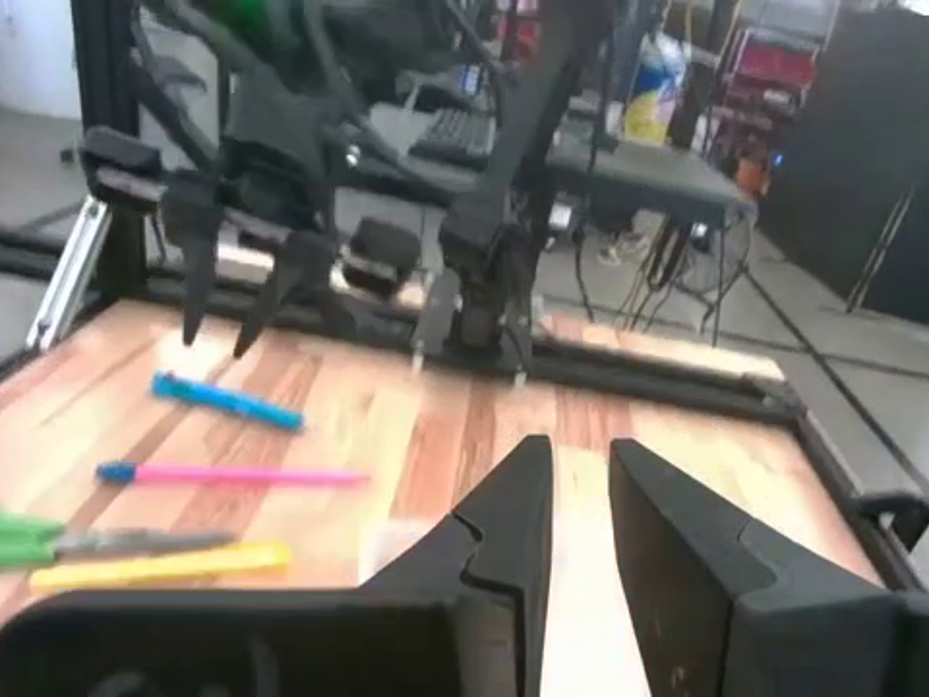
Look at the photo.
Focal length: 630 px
Measured sideways from the fingers, the position of the yellow highlighter near 264,554 is 18 centimeters to the left.
In the wrist camera image, pointing straight at the yellow highlighter near 264,554 requires the gripper to move down.
